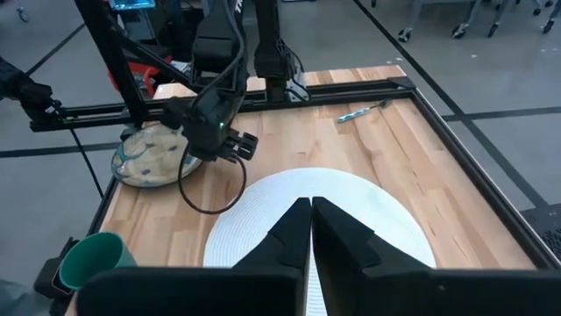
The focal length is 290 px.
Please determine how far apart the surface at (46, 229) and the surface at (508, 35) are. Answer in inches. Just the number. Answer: 164
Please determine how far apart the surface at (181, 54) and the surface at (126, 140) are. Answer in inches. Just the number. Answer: 87
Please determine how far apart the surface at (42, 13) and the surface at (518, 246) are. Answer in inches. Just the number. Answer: 208
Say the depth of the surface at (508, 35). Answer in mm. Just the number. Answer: 2891
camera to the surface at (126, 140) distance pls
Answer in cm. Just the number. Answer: 67
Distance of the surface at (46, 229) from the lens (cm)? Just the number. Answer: 145
